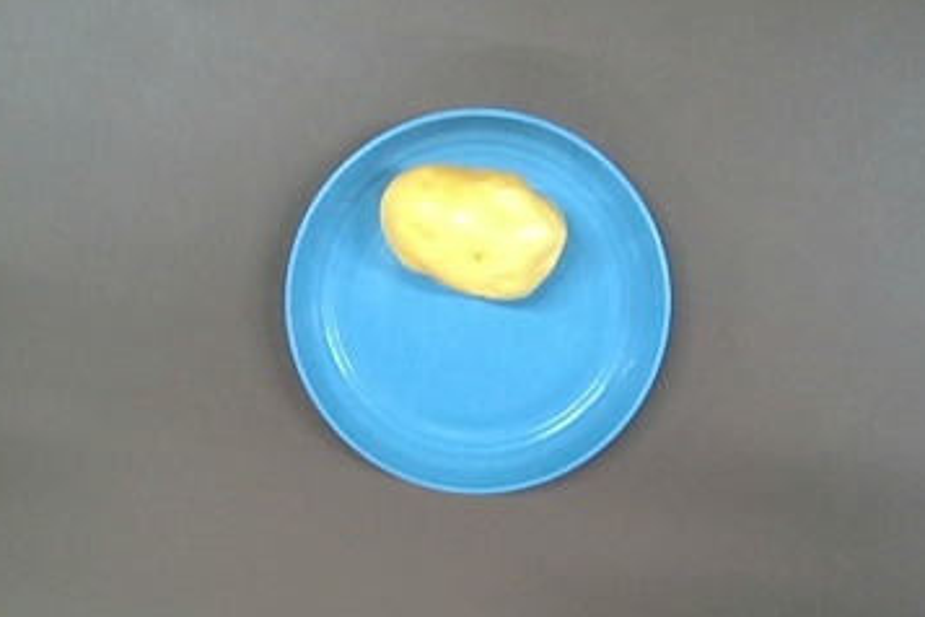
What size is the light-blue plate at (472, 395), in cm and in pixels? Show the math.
Actual size: about 19.8 cm
Edge pixels: (478, 110), (478, 493)
Apparent size = 493 - 110 = 383 px
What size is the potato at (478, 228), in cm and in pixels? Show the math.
Actual size: about 9.0 cm
Edge pixels: (387, 186), (556, 265)
Apparent size = sqrt((556 - 387)^2 + (265 - 186)^2) = 187 px
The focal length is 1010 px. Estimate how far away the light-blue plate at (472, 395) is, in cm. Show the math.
Depth = focal length * actual size / apparent size = 1010 * 19.8 / 383 = 52.2 cm
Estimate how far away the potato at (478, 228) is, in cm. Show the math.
Depth = focal length * actual size / apparent size = 1010 * 9.0 / 187 = 48.6 cm
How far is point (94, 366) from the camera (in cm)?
55.1
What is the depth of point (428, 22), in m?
0.513
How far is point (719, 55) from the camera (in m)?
0.513
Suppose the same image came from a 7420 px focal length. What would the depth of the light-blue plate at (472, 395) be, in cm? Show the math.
Depth = focal length * actual size / apparent size = 7420 * 19.8 / 383 = 383.6 cm
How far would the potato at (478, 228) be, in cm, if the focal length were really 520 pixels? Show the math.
Depth = focal length * actual size / apparent size = 520 * 9.0 / 187 = 25.0 cm
